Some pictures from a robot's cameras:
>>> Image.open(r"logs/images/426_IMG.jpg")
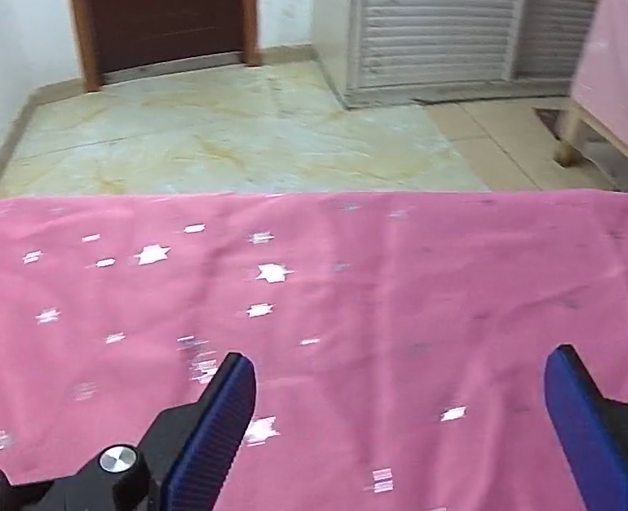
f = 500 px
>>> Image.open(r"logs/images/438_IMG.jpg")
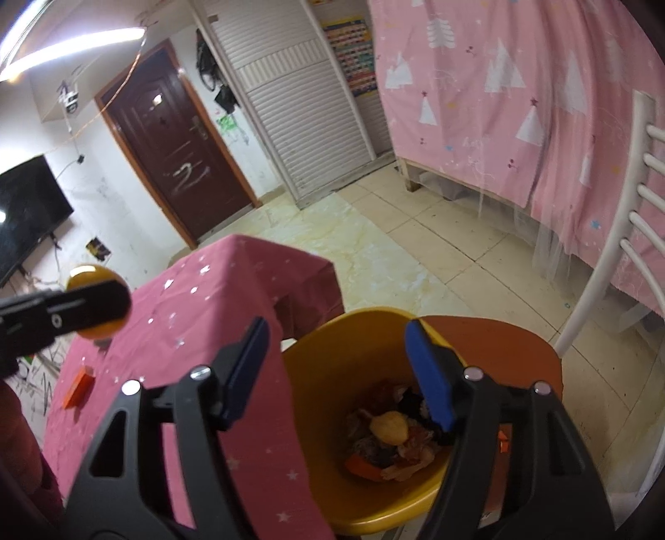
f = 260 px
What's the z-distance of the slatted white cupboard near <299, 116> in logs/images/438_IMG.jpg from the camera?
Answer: ~163.1cm
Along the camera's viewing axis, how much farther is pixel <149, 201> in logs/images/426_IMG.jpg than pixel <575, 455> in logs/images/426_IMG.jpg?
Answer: ~23.9cm
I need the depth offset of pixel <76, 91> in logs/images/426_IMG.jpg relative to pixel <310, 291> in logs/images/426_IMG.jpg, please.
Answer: ~195.7cm
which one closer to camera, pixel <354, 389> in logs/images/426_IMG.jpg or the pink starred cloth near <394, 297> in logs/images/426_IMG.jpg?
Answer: pixel <354, 389> in logs/images/426_IMG.jpg
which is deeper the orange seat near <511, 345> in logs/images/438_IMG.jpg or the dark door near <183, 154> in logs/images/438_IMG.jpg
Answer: the dark door
